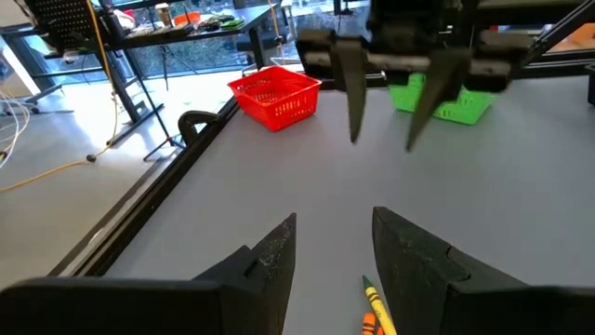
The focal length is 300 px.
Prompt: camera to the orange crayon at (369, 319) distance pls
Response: 23.2 centimetres

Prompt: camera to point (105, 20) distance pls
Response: 181.9 centimetres

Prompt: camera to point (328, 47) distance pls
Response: 27.4 centimetres

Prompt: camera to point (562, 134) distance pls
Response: 38.0 centimetres

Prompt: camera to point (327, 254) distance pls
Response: 29.3 centimetres

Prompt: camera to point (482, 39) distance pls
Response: 22.3 centimetres

